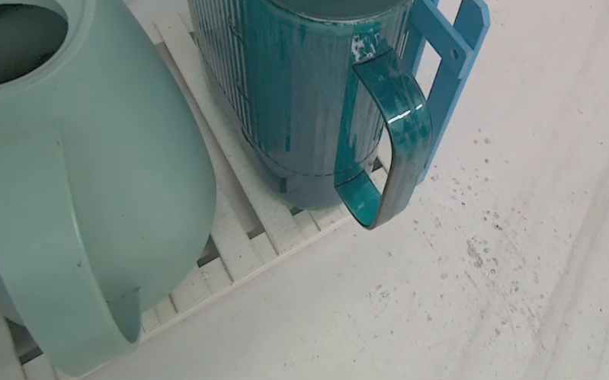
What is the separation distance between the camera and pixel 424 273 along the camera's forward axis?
0.360m

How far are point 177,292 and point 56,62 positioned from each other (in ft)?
0.512

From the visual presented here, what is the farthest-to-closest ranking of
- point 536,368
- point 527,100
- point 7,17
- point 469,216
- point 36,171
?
1. point 527,100
2. point 469,216
3. point 536,368
4. point 7,17
5. point 36,171

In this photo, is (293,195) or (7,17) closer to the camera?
(7,17)

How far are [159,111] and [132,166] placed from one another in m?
0.028

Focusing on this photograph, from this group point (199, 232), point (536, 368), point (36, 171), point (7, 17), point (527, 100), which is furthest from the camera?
point (527, 100)

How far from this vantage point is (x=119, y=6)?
22.6 cm

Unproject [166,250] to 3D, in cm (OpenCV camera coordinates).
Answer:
(-6.7, 2.7, 28.6)

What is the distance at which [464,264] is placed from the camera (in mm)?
364

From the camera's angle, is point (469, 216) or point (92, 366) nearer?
point (92, 366)

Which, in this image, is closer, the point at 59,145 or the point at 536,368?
the point at 59,145

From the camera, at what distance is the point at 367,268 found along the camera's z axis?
36.0 centimetres

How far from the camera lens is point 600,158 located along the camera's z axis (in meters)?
0.408

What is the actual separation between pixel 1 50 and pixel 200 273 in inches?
6.15

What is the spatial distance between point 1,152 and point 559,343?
0.334 metres

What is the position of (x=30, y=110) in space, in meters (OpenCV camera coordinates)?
(-0.093, -0.028, 0.199)

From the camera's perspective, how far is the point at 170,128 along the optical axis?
0.849ft

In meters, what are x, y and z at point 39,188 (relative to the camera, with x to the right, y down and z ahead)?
(-0.087, -0.002, 0.194)

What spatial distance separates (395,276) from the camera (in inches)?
14.13

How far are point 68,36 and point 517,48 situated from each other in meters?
0.392

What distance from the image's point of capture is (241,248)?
34.0cm

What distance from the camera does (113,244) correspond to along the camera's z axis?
0.247 metres

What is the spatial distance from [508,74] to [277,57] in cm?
29.9
